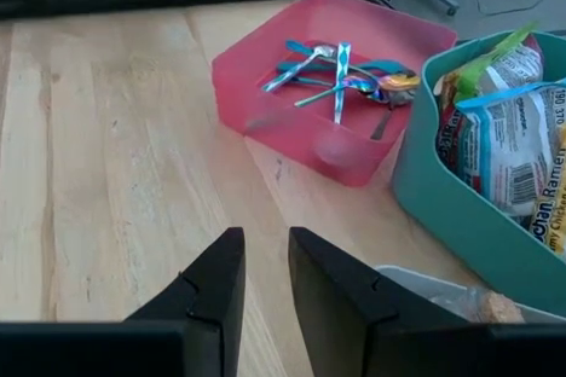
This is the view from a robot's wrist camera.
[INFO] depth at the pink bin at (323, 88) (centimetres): 47.4
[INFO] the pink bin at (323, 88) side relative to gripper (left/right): right
